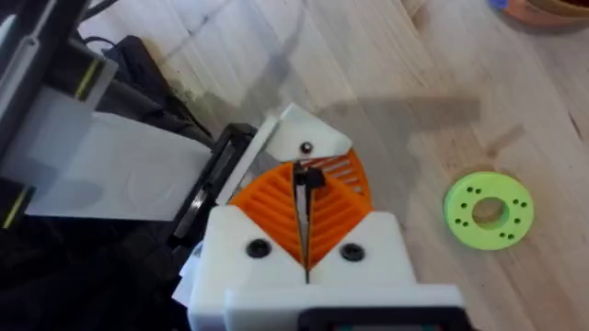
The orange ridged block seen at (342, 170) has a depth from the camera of 24.4 centimetres.
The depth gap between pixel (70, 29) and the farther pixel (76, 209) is 4.2 centimetres.
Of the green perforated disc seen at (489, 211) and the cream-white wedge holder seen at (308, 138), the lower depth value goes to the cream-white wedge holder.
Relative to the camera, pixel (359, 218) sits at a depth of 16.2 centimetres.
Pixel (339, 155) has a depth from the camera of 23.8 centimetres.
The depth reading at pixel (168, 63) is 42.6 centimetres.
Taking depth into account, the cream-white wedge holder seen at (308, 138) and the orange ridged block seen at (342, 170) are 3.5 centimetres apart.
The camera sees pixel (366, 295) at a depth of 10.3 centimetres.
